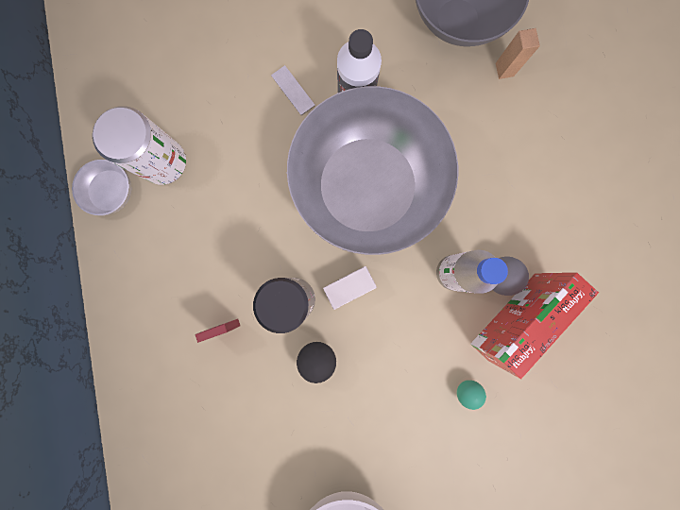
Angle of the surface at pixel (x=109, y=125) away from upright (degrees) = 90 degrees
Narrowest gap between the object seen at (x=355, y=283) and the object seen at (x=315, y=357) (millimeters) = 50 millimeters
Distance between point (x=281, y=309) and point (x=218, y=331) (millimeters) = 115 millimeters
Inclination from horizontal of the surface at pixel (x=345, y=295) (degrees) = 0 degrees
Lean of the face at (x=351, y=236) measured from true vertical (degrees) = 47 degrees
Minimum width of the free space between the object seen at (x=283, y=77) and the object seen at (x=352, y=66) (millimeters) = 38 millimeters
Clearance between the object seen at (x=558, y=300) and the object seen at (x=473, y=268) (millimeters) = 62 millimeters
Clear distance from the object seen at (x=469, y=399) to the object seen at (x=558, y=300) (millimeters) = 35 millimeters
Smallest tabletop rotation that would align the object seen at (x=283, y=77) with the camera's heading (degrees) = 36 degrees
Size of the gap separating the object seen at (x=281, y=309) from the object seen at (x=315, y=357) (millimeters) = 33 millimeters
